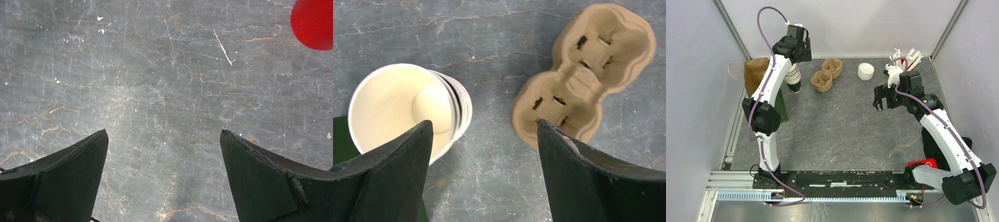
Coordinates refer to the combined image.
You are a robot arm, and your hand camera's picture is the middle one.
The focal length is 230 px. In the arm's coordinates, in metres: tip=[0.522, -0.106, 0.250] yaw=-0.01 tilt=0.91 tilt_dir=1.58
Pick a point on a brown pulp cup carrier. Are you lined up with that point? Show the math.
Brown pulp cup carrier: pixel (586, 70)
Going straight down, the gripper lands at: (488, 111)
Offset right in the image: about 0.129 m
Offset up in the image: about 0.055 m
Image right, in the arm's axes = (cos(yaw), sin(yaw)) = (cos(-0.01), sin(-0.01)) = (1.000, -0.010)
Image up, in the arm's axes = (-sin(yaw), cos(yaw)) = (0.010, 1.000)
Move = offset right * image right + offset up * image up = 0.129 * (1.000, -0.010) + 0.055 * (0.010, 1.000) = (0.130, 0.054) m
Goal = tip + move = (0.522, -0.106) + (0.130, 0.054) = (0.652, -0.052) m
Length of the move = sqrt(0.130^2 + 0.054^2) = 0.141 m
Lined up (within 0.02 m)? 0.141 >= 0.02, so no
